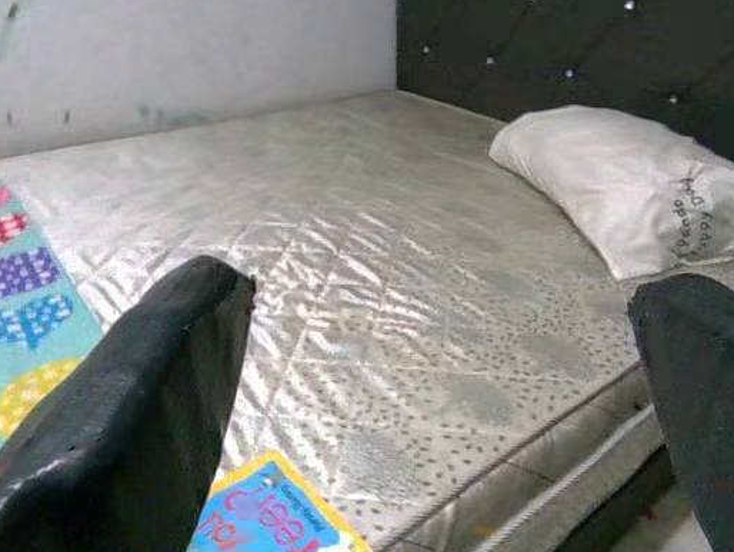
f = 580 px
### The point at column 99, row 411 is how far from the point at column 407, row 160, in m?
Somewhere around 1.320 m.

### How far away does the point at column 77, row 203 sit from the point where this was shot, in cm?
Looks like 112.4 cm.

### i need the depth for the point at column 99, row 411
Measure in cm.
About 6.3 cm from the camera.

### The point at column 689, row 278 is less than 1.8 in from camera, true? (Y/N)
N

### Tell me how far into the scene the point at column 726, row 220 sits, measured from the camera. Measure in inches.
Maybe 34.2 in.

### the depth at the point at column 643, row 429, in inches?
26.6 in.

